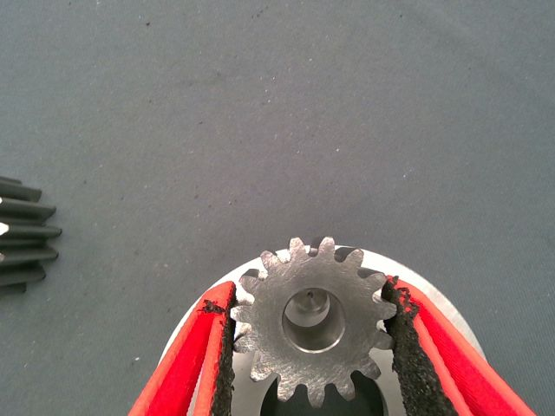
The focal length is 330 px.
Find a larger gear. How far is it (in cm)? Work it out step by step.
Pixel: (310, 331)
Edge pixels: (239, 322), (378, 322)
Span in pixels = 378 - 239 = 139 px
True span ≈ 3.3 cm
Distance = focal length · true span / span in pixels = 330 · 3.3 / 139 = 7.8 cm
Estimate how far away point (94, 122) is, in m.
0.145
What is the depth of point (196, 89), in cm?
14.7
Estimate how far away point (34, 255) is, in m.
0.128
